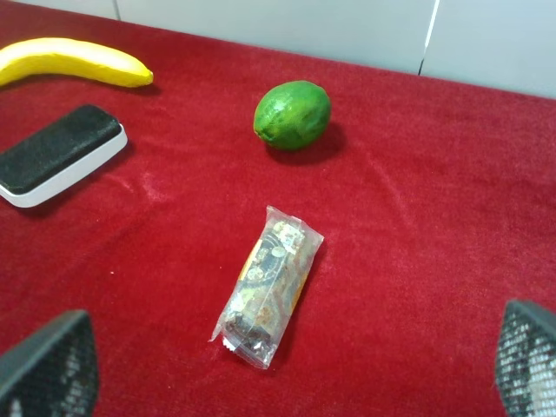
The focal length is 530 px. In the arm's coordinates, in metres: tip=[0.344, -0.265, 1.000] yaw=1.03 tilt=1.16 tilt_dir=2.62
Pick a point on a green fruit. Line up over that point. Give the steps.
Green fruit: pixel (292, 113)
Where the gripper would land: below the picture
Gap right in the picture: about 0.014 m
Gap up in the picture: about 0.358 m
Picture right, in the arm's axes = (cos(yaw), sin(yaw)) = (cos(1.03), sin(1.03)) = (0.515, 0.857)
Picture up, in the arm's axes = (-sin(yaw), cos(yaw)) = (-0.857, 0.515)
Move = gap right * picture right + gap up * picture up = 0.014 * (0.515, 0.857) + 0.358 * (-0.857, 0.515) = (-0.300, 0.196) m
Target = tip + move = (0.344, -0.265) + (-0.300, 0.196) = (0.044, -0.069) m
Distance to move = sqrt((-0.300)^2 + 0.196^2) = 0.358 m
Lined up before moving (within 0.02 m)? 0.358 >= 0.02, so no
